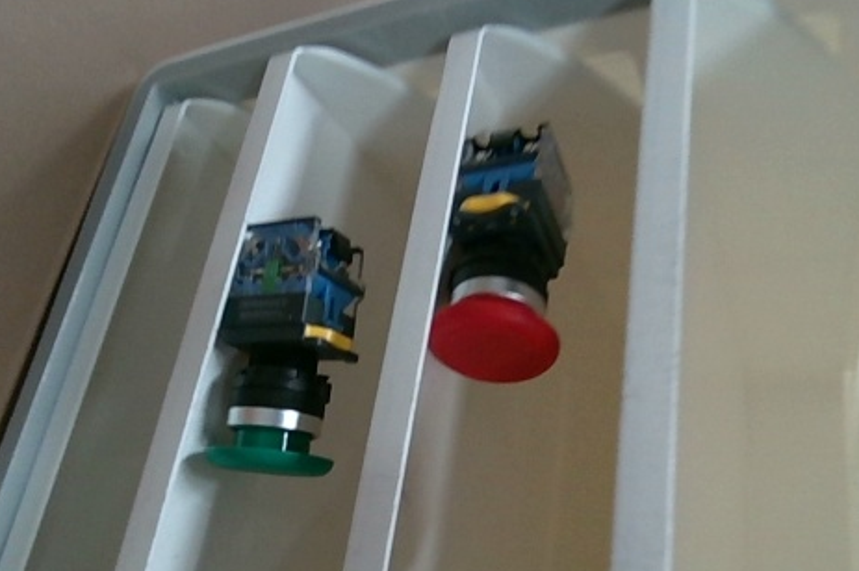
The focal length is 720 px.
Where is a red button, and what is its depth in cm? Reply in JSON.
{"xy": [490, 338], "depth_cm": 20.3}
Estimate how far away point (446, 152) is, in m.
0.21
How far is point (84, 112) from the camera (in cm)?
28.1
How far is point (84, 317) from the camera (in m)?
0.27
